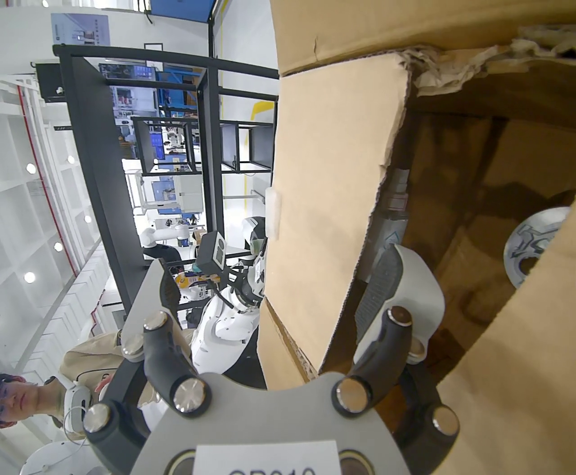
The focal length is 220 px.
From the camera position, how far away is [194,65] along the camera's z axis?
53.3 centimetres

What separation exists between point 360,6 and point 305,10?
0.046 meters

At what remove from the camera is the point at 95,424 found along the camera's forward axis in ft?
0.182

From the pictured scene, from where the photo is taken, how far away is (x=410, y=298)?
0.075m

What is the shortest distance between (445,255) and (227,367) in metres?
0.484

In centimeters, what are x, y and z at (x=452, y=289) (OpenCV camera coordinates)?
(17.0, 5.4, 20.7)

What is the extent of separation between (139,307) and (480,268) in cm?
25.4

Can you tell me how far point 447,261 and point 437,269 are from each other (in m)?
0.015

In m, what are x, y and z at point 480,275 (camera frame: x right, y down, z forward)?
(0.178, 0.037, 0.184)

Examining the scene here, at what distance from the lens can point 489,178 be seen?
167 millimetres

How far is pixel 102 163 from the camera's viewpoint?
0.584 m

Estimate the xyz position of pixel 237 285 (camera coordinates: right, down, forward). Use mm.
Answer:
(-76, 90, 381)

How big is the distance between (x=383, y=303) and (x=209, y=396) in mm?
62

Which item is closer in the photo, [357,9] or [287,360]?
[357,9]

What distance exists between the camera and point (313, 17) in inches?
4.02

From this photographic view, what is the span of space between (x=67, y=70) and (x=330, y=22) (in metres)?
0.657

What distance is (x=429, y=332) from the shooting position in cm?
7.5

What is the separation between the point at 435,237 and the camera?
0.691 ft

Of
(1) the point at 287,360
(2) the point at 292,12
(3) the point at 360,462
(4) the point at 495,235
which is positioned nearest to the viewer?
(3) the point at 360,462

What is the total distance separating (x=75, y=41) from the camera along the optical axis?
237.3 cm

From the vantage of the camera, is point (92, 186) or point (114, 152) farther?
point (114, 152)

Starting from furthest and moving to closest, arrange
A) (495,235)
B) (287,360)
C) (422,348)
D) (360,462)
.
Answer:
(287,360) → (495,235) → (422,348) → (360,462)

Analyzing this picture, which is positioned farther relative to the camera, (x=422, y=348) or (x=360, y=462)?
(x=422, y=348)
